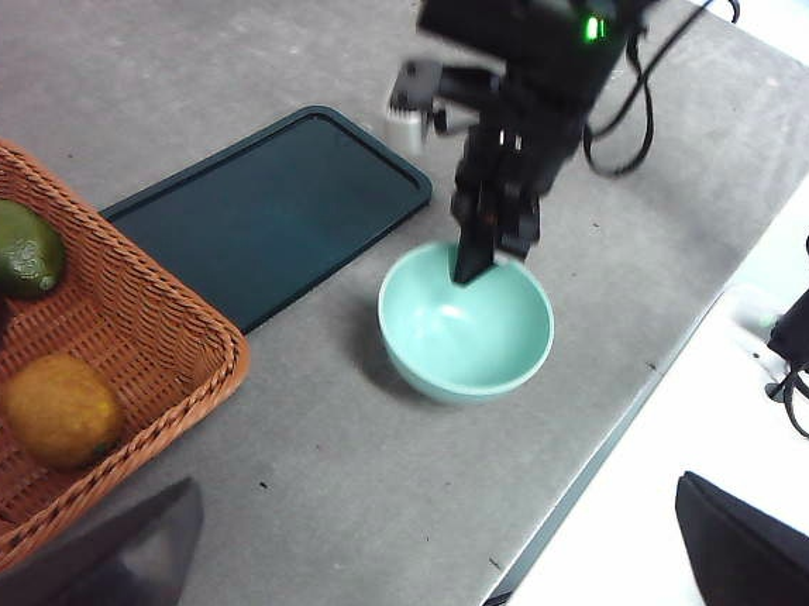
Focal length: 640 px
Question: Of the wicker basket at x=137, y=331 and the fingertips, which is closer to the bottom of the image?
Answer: the fingertips

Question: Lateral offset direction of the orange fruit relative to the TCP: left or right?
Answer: left

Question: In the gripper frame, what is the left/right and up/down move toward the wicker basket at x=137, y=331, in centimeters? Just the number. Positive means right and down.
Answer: -21.1, 8.0

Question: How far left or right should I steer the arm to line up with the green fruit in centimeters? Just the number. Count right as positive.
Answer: -27.8

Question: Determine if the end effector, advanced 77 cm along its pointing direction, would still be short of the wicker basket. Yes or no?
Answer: no

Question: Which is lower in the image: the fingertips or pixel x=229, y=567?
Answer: pixel x=229, y=567

